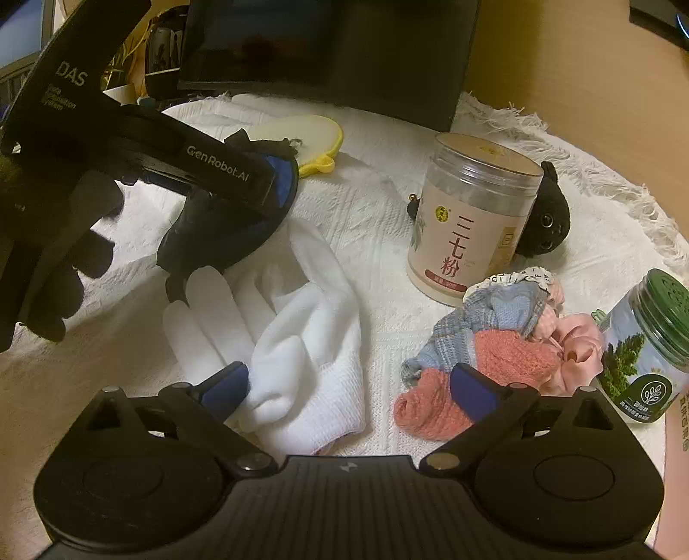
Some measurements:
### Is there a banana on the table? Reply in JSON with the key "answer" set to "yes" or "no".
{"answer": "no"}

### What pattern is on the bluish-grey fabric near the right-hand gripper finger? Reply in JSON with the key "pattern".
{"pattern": "plaid"}

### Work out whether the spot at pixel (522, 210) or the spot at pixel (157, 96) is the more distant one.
spot at pixel (157, 96)

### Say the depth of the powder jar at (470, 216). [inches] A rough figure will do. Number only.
7

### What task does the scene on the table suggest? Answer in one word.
Tidying

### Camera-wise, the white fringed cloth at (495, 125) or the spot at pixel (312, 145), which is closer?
spot at pixel (312, 145)

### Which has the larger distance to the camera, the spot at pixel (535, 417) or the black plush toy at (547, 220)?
black plush toy at (547, 220)

